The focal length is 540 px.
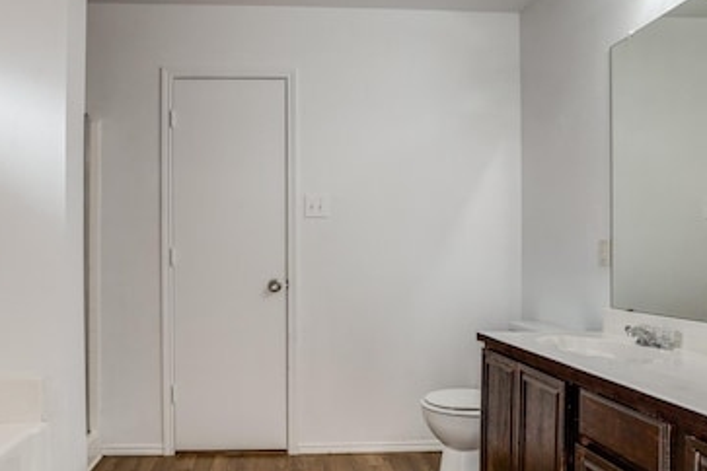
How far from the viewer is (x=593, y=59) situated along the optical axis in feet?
8.23

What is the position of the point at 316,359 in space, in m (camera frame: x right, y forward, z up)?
(-0.22, 2.92, -0.68)

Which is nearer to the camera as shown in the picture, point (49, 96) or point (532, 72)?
point (49, 96)

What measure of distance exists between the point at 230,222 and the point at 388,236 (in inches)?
34.0

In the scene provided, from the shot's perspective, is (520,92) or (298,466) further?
(520,92)

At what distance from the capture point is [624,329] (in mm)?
2220

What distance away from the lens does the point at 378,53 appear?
121 inches

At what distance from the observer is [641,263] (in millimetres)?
2159

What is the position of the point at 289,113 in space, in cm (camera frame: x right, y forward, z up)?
(-36, 294, 65)

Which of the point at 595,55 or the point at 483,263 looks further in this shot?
the point at 483,263

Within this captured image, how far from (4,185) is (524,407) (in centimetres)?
194

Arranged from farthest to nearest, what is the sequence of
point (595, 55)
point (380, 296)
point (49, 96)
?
point (380, 296) → point (595, 55) → point (49, 96)

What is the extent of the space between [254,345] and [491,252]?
141cm

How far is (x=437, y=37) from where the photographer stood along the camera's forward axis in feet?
10.2

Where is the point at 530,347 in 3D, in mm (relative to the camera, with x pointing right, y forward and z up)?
(595, 1935, -391)

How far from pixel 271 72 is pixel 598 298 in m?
1.93

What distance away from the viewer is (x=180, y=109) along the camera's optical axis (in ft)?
9.39

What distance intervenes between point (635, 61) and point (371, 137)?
1269 millimetres

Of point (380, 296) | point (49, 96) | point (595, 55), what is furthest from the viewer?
point (380, 296)

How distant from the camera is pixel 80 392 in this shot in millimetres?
1885

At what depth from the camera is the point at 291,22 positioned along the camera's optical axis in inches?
117

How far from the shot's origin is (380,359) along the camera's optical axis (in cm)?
299

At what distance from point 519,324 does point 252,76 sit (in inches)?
74.1
